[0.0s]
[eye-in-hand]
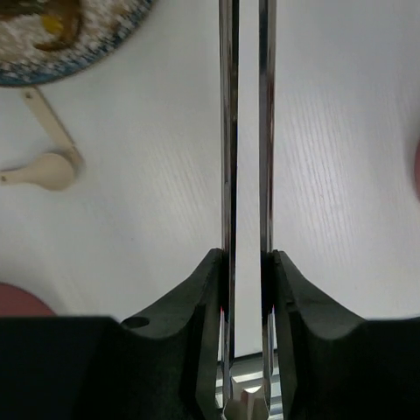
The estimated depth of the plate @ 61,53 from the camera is 26cm.
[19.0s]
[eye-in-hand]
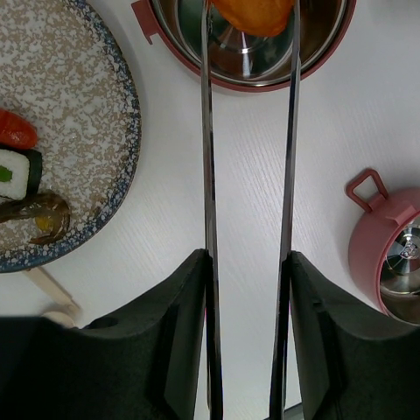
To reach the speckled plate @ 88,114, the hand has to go left.
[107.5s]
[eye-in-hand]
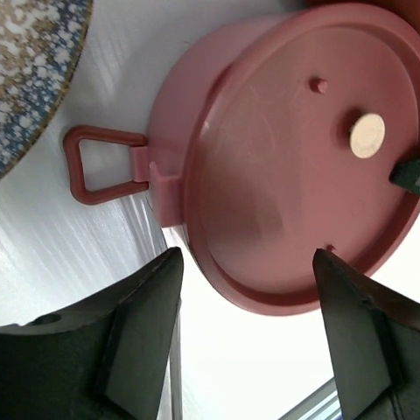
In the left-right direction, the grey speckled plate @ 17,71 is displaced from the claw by 9cm left.
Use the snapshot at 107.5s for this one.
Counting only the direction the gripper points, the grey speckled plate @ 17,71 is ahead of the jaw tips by 4cm.
